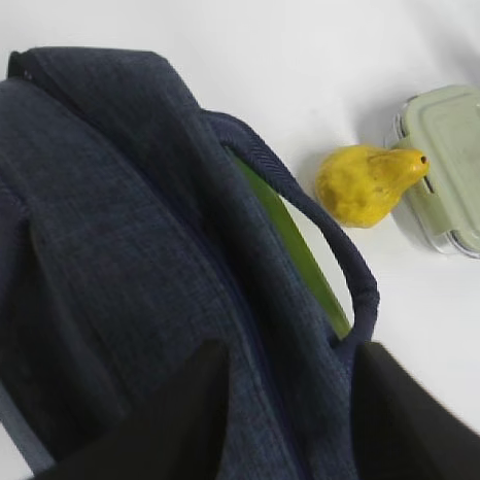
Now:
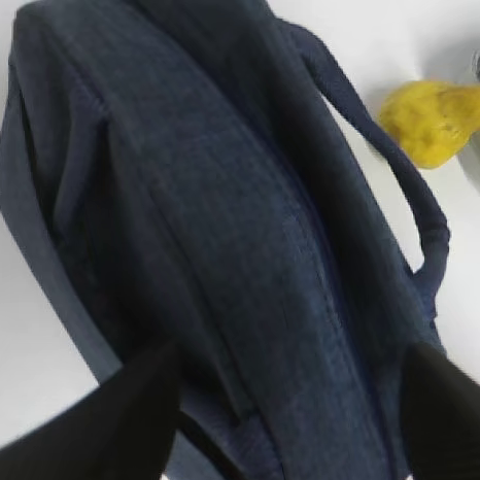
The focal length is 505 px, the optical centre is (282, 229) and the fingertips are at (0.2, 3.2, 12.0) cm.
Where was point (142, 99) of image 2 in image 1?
[65, 197]
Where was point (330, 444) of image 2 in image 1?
out of view
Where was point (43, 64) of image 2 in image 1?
out of view
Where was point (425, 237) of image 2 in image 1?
[357, 301]
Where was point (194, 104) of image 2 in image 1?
[117, 196]
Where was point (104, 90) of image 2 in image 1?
[26, 192]
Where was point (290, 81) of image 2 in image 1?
[212, 168]
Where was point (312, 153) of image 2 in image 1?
[236, 234]
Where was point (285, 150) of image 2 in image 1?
[211, 232]
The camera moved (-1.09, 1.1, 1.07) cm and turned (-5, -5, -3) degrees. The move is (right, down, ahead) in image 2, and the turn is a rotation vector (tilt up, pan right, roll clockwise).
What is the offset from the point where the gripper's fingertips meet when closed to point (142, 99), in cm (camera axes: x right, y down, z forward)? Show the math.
Match in image 1: (65, 197)
Lens distortion: small
Without the rotation = (65, 197) rotated by (5, 5, 3) degrees = (117, 144)
Shift in y = 144 - 99 = 45 px
Pixels from centre = 144 - 229 = -85 px
Depth = (focal length · move down - pixels from centre · move ahead) / shift = (505 · 1.1 - (-85) · 1.07) / 45 = (555.5 - (-90.95)) / 45 = 646.45 / 45 = 14.4 cm
Right of the camera = (x - centre x) · depth / focal length = (142 - 282) · 14.4 / 505 = -4.0 cm
Down from the camera = (y - centre y) · depth / focal length = (99 - 229) · 14.4 / 505 = -3.7 cm
Offset = (right, down, depth) - fingertips = (-4.0, -3.7, 14.4) - (0.2, 3.2, 12.0) = (-4.2, -6.9, 2.4) cm
Between the fingers? no
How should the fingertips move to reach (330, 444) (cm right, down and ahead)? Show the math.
Match in image 1: out of view, so can't triangulate
Estimated depth ≈ 14.8 cm
Right of the camera = (x - centre x) · depth / focal length = (330 - 282) · 14.8 / 505 = 1.4 cm
Down from the camera = (y - centre y) · depth / focal length = (444 - 229) · 14.8 / 505 = 6.3 cm
Offset = (right, down, depth) - fingertips = (1.4, 6.3, 14.8) - (0.2, 3.2, 12.0) = (1.2, 3.1, 2.8) cm
Between the fingers? no
